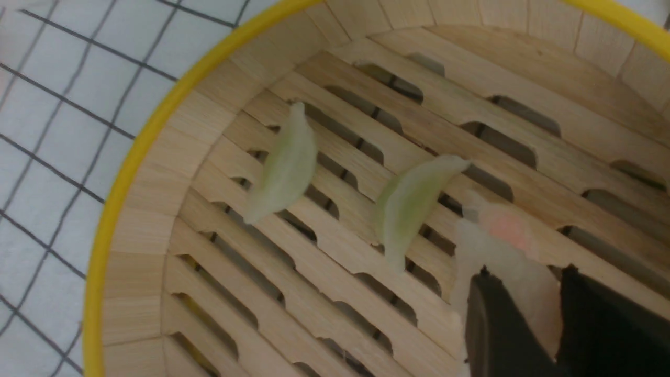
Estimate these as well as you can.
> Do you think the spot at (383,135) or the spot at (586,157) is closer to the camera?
Comparing how far the spot at (383,135) and the spot at (586,157) are from the camera, the nearer is the spot at (586,157).
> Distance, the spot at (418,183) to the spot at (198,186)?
The spot at (198,186) lies at a distance from the spot at (418,183) of about 4in.
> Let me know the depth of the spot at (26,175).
The spot at (26,175) sits 11in from the camera.
